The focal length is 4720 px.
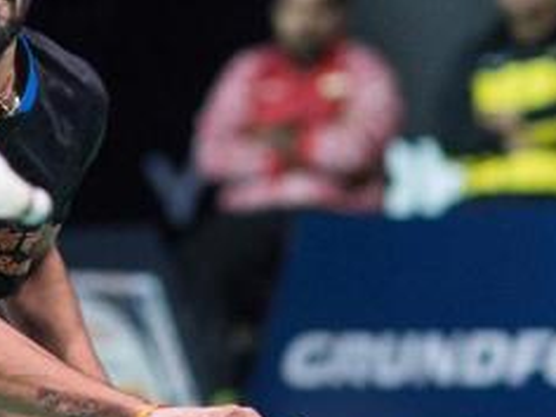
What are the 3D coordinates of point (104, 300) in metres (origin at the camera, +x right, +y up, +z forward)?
(-0.67, -0.35, 18.18)

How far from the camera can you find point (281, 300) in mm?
17828

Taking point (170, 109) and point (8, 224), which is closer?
point (8, 224)

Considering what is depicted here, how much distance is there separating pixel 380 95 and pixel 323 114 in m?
0.23

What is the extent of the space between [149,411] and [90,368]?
1557mm

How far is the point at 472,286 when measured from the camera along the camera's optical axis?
16.8m

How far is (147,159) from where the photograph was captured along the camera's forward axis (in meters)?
21.6

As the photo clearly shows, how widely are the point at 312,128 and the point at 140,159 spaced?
404cm

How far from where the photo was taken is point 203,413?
6661 millimetres

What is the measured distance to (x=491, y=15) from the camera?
1969 cm

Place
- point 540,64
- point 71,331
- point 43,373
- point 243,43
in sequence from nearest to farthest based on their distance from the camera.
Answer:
point 43,373 < point 71,331 < point 540,64 < point 243,43

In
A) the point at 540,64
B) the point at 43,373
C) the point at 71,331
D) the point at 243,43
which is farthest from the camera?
the point at 243,43

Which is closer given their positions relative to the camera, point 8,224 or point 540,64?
point 8,224

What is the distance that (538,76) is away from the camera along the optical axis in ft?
55.1

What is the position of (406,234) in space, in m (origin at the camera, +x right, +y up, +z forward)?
(0.46, -0.09, 17.07)

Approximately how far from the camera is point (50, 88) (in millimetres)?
8156

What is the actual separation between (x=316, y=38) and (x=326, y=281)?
902 millimetres

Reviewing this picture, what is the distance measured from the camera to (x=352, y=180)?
17.8 meters

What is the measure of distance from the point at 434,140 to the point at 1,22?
1215 cm

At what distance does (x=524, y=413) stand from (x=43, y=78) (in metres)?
8.44

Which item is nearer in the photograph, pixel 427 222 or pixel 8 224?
pixel 8 224

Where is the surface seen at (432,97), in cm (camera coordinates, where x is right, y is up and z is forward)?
(66, 47, 2008)

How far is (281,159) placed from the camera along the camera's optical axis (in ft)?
58.4
